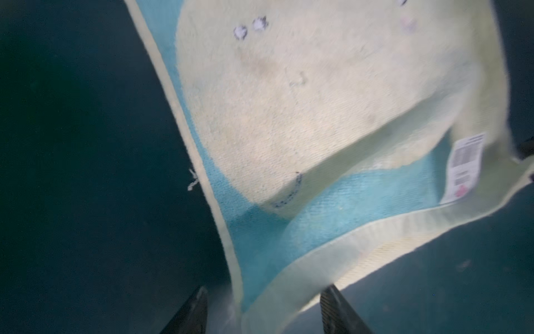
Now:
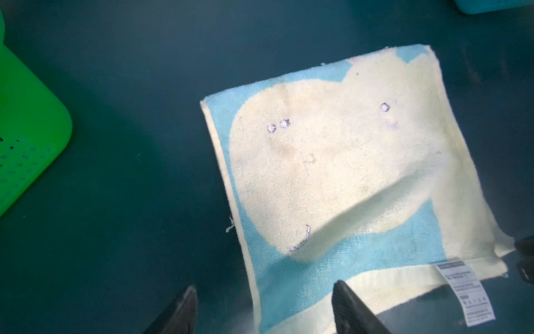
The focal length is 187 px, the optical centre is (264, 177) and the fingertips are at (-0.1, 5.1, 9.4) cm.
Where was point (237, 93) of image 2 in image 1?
out of view
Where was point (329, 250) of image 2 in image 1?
[323, 193]
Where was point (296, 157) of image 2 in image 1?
[278, 77]
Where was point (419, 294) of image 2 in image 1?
[426, 242]
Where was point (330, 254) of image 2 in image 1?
[324, 196]
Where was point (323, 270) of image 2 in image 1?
[315, 215]
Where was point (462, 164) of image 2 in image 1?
[490, 81]
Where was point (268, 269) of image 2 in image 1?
[249, 232]
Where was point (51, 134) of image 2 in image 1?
out of view
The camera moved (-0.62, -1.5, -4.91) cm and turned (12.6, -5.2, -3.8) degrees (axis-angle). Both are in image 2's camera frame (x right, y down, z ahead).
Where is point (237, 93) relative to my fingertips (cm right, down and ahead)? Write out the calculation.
Match in image 1: out of view, so can't triangulate
Depth by eye ≈ 19.9 cm
Right of the camera ≈ -2.9 cm
Down from the camera ≈ -8.4 cm
From the fingertips = (right, down, depth) - fingertips = (-2.9, -8.4, 19.9) - (-0.1, 5.1, 9.4) = (-2.8, -13.5, 10.5) cm
Between the fingers? no
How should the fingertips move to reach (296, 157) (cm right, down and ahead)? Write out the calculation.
Match in image 1: (278, 77)
Lens distortion: small, but non-square pixels can throw off triangulation
Depth by eye ≈ 18.7 cm
Right of the camera = (x - centre x) * depth / focal length = (296 - 264) * 18.7 / 187 = 3.2 cm
Down from the camera = (y - centre y) * depth / focal length = (157 - 177) * 18.7 / 187 = -2.0 cm
From the fingertips = (right, down, depth) - fingertips = (3.2, -2.0, 18.7) - (-0.1, 5.1, 9.4) = (3.3, -7.1, 9.3) cm
Between the fingers? no
